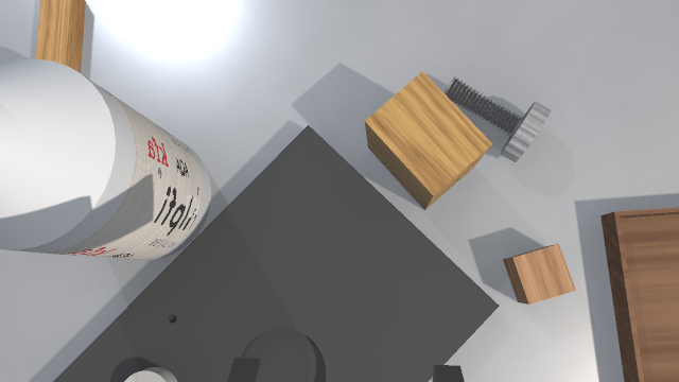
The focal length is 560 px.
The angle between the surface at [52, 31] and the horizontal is 0 deg.
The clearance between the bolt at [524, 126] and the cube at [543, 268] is 4 centimeters.
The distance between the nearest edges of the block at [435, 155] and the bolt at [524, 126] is 1 centimeter.
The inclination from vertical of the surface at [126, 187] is 1 deg.
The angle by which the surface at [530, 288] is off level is 1 deg.
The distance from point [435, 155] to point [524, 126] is 5 centimeters.
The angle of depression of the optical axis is 80 deg.
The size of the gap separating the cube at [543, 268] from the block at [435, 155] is 4 centimeters.
